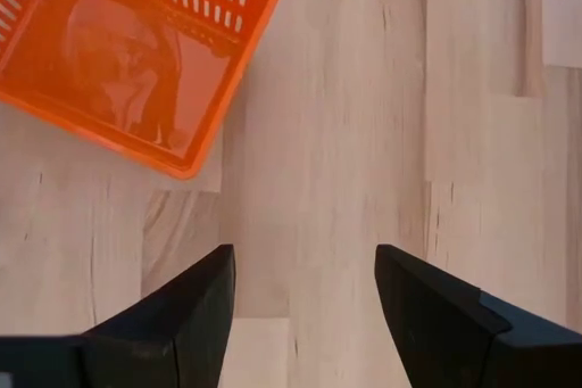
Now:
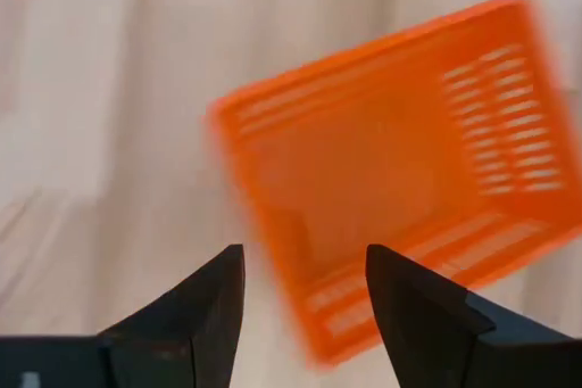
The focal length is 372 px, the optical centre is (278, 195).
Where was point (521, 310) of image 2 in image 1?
[572, 256]
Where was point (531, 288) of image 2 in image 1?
[579, 237]
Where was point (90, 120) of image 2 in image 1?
hidden
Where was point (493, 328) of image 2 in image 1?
on the gripper
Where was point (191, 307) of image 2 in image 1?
on the gripper
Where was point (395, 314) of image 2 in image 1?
on the gripper
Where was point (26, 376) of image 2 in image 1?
on the gripper
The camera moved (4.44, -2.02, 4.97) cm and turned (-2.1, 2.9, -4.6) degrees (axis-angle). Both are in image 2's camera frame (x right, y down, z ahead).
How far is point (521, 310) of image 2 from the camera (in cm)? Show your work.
Same point in image 1: (572, 256)
Lens distortion: small
With the camera's turn undone = (572, 256) rotated by (2.1, -2.9, 4.6) degrees = (536, 262)
Shift in y = 262 - 310 = -48 px
Pixels from centre = 262 - 195 = 67 px
Depth = (focal length * move down - pixels from centre * move ahead) / shift = (372 * (-2.02) - 67 * 4.97) / (-48) = (-751.44 - 332.99) / (-48) = -1084.43 / (-48) = 22.6 cm
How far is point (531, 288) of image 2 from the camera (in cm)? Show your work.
Same point in image 1: (579, 237)
Lens distortion: small
With the camera's turn undone = (579, 237) rotated by (2.1, -2.9, 4.6) degrees = (544, 244)
Shift in y = 244 - 288 = -44 px
Pixels from centre = 244 - 195 = 49 px
Depth = (focal length * move down - pixels from centre * move ahead) / shift = (372 * (-2.02) - 49 * 4.97) / (-44) = (-751.44 - 243.53) / (-44) = -994.97 / (-44) = 22.6 cm
